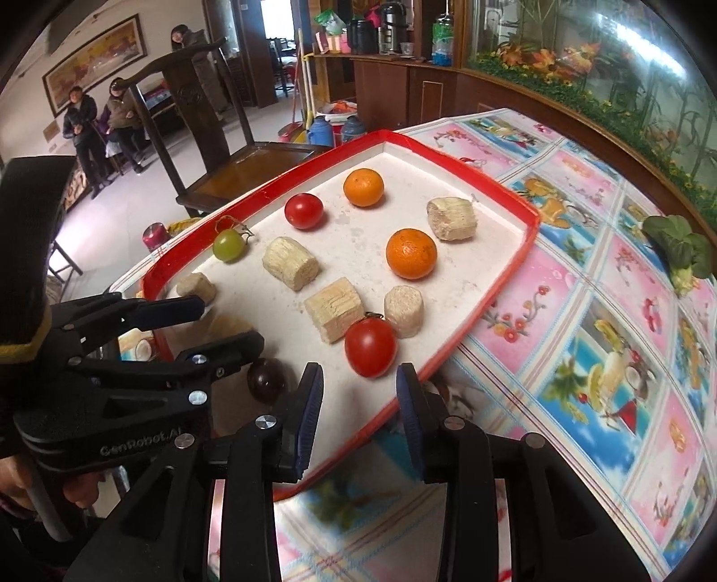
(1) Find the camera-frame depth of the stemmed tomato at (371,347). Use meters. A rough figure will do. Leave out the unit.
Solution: 0.14
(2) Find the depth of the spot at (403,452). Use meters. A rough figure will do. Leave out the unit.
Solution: 0.13
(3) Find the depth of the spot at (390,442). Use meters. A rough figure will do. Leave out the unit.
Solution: 0.14
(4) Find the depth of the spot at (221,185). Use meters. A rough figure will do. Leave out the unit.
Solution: 0.76
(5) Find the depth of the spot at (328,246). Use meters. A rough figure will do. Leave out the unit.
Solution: 0.21
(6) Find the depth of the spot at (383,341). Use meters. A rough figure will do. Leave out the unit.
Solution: 0.14
